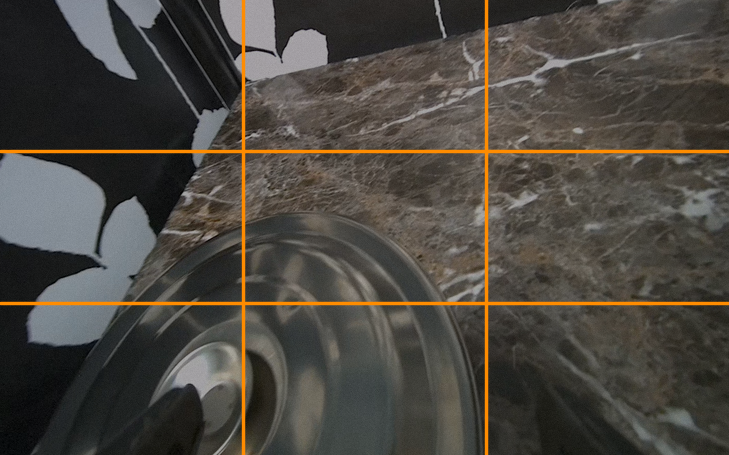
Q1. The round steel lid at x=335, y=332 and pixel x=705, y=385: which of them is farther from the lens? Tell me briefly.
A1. The round steel lid at x=335, y=332, I'd say.

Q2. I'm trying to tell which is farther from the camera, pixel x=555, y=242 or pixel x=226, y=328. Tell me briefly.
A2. Pixel x=226, y=328 is more distant.

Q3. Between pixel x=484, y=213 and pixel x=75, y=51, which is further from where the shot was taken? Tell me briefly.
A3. Pixel x=75, y=51 is the more distant one.

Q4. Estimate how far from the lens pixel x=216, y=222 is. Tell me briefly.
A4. Looks like 30.3 centimetres.

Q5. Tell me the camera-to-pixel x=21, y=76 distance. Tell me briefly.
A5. Its depth is about 26.6 centimetres.

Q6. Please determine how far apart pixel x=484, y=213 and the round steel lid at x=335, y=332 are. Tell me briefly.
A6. Looks like 11.9 centimetres.

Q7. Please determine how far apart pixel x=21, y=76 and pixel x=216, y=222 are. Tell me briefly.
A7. Roughly 18.0 centimetres in a straight line.

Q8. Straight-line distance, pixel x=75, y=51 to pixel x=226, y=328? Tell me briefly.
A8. My estimate is 27.9 centimetres.

